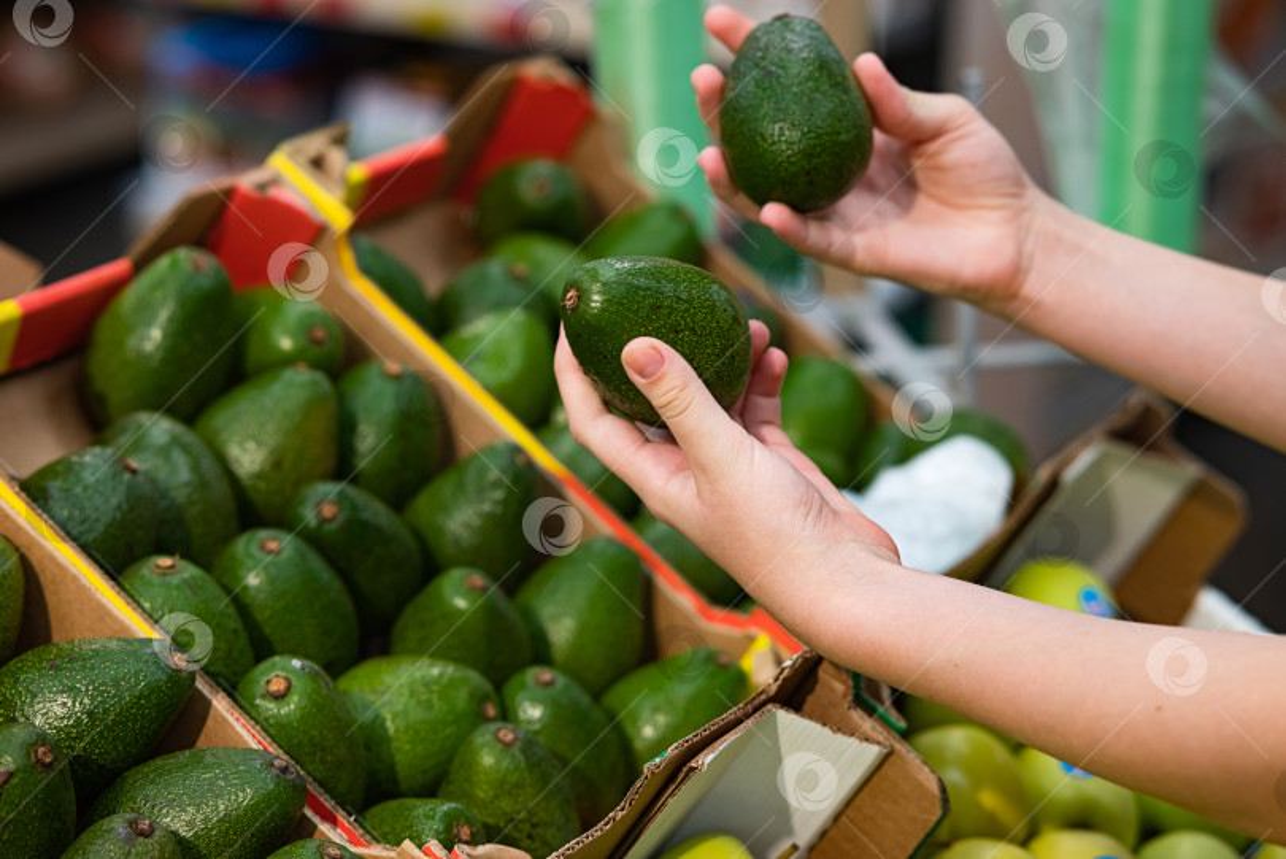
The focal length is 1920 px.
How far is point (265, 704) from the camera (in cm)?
81.5
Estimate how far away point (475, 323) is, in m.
1.099
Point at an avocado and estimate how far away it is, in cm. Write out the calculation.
Location: (794, 116)
Endpoints: (780, 15), (807, 210)
Apparent size = sqrt((807 - 780)^2 + (210 - 15)^2) = 197 px
Physical size: about 9.3 cm
Distance = focal length * physical size / apparent size = 1920 * 9.3 / 197 = 90.6 cm
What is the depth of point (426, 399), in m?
1.027
